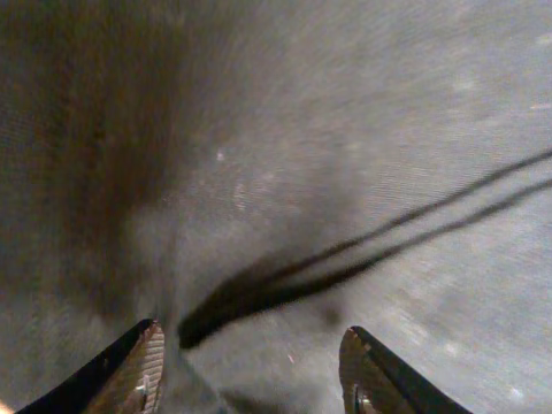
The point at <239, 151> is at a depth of 10 cm.
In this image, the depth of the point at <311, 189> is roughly 11 cm.
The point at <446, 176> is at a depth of 11 cm.
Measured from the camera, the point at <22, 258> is 10 cm away.
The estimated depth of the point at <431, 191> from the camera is 11 cm.
